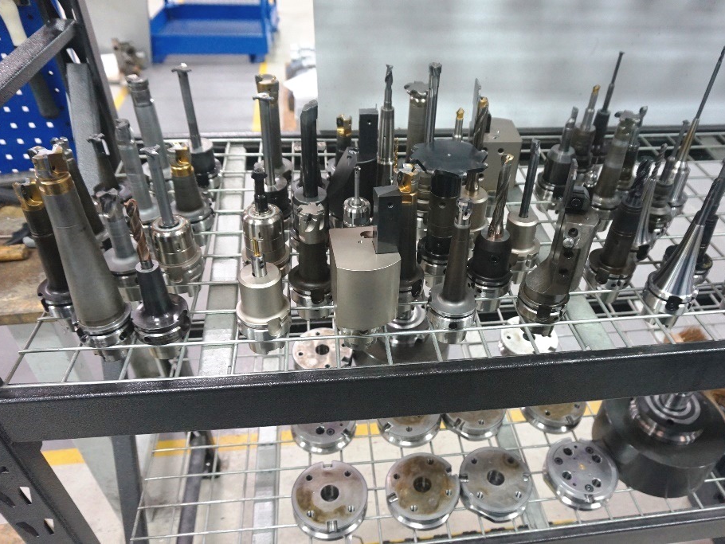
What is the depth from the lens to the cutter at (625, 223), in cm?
73.6
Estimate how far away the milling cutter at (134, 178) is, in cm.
78.2
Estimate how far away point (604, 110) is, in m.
0.98
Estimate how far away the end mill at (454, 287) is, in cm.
66.5
